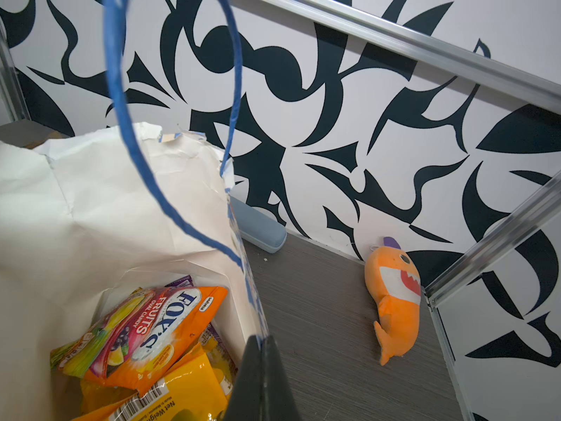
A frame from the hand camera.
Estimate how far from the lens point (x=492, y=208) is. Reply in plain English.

Estimated at 19.9 inches.

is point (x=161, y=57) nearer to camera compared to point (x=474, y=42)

nope

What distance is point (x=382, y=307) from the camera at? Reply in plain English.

18.1 inches, roughly.

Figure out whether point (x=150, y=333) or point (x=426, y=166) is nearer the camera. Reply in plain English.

Closer: point (x=150, y=333)

